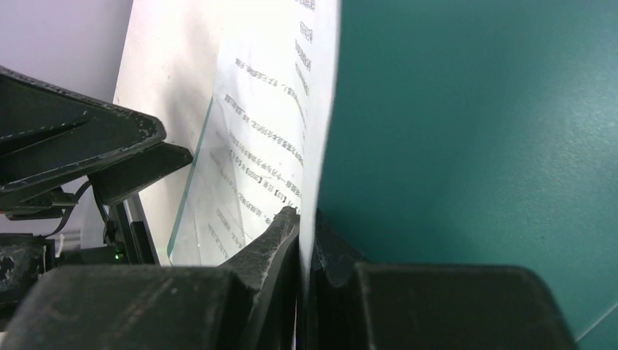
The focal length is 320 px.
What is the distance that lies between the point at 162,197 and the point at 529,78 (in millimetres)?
310

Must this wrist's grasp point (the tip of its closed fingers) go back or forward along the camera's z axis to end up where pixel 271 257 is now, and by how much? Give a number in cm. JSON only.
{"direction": "back", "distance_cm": 6.4}

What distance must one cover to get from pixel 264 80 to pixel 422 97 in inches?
4.05

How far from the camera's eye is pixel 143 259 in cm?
34.7

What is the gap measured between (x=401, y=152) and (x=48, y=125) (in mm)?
167

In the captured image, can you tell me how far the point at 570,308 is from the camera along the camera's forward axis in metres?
0.08

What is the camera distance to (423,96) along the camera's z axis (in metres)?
0.12

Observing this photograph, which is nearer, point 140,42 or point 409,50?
point 409,50

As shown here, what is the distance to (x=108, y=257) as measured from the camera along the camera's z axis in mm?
354

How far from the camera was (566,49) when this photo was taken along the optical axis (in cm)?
8.6

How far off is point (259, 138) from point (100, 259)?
0.915ft

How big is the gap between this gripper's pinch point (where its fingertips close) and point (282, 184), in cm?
3.1

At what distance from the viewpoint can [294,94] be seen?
0.554 feet

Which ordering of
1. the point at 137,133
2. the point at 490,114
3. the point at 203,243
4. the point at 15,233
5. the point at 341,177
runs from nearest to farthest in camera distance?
the point at 490,114
the point at 341,177
the point at 137,133
the point at 203,243
the point at 15,233

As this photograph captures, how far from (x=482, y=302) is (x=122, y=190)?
0.876ft

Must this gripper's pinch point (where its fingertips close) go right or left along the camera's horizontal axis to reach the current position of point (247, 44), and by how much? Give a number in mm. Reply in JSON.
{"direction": "left", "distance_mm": 35}

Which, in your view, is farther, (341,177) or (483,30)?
(341,177)

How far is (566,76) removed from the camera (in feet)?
0.28

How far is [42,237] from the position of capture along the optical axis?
32.7 centimetres

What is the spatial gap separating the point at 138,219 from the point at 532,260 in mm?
387

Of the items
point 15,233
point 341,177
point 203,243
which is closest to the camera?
point 341,177

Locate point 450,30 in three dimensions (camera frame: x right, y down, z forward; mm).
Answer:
(50, -50, 109)

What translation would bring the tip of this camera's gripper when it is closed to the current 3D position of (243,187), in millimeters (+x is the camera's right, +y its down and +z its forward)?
(-38, -10, 56)

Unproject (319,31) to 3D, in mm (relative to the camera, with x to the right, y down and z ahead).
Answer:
(6, -66, 147)

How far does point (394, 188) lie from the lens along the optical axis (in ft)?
0.41

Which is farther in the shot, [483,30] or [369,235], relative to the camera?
[369,235]

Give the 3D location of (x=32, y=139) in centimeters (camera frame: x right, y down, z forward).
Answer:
(-13.3, -1.7, 15.2)
